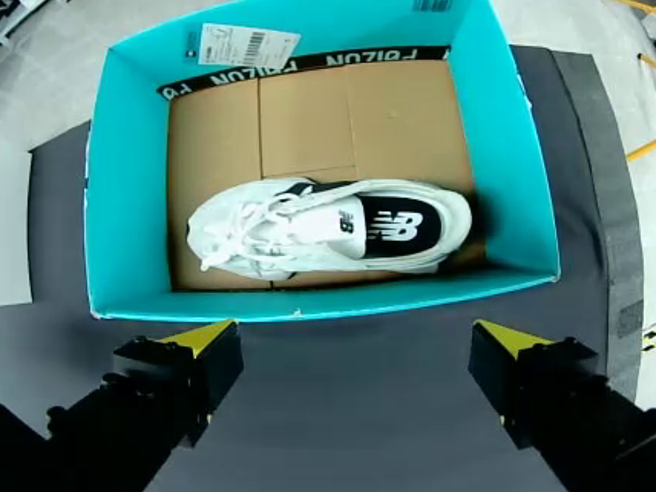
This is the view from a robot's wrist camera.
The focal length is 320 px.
Question: After a horizontal flip of the picture, would the shoe sit further to the left or right than the black insole?
Answer: right

Question: Suppose the shoe is rotated so it points at the black insole. Does it then point right or left in the camera's view?
Answer: right

Question: Which direction of camera yaw, right or left, would bring the paper tag at (227, 45) closer to the middle of the image?
Answer: left

Question: If this photo were rotated 180 degrees, would the teal shoebox end up to the left or right of the paper tag at (227, 45)?
Answer: left

